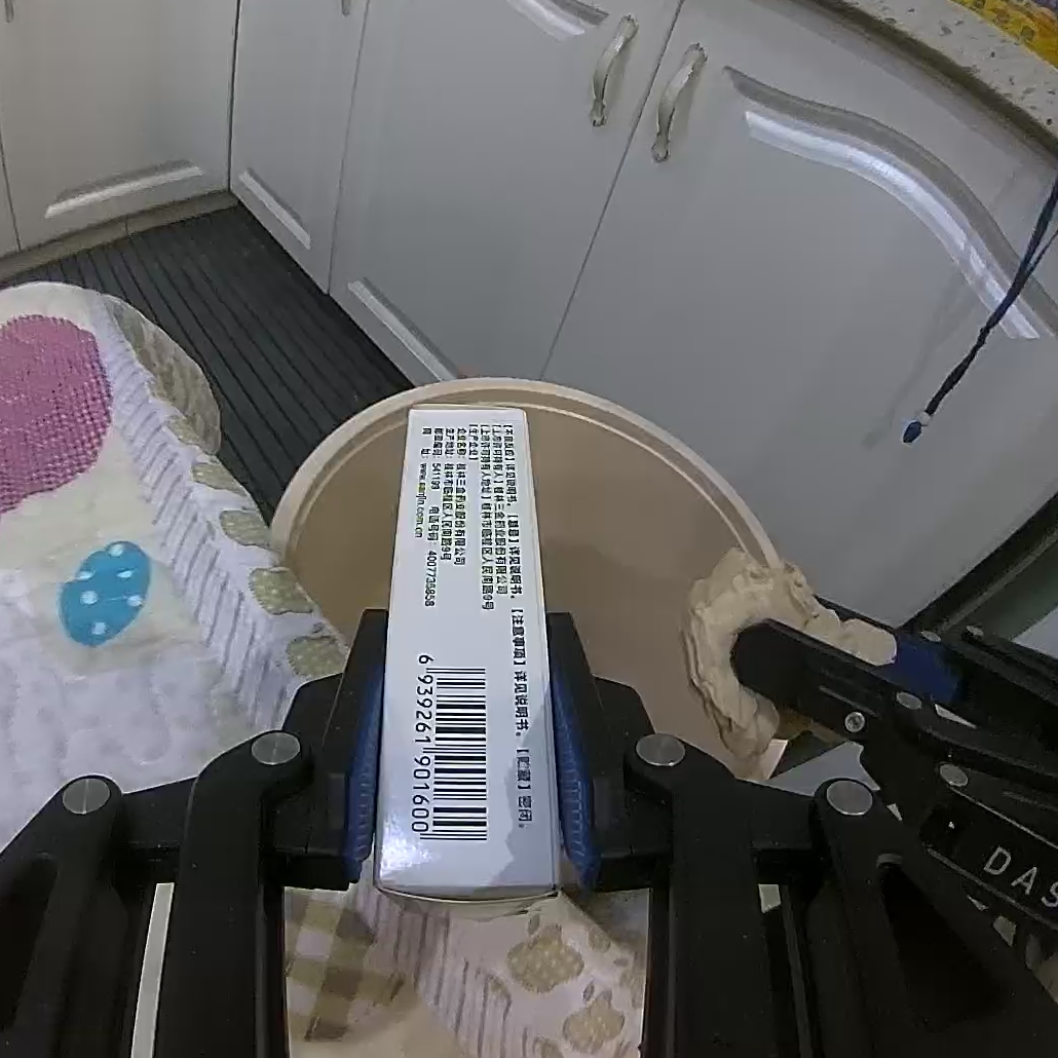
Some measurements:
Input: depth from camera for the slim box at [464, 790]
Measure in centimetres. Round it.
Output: roughly 9 centimetres
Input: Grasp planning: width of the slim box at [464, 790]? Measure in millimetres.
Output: roughly 27 millimetres
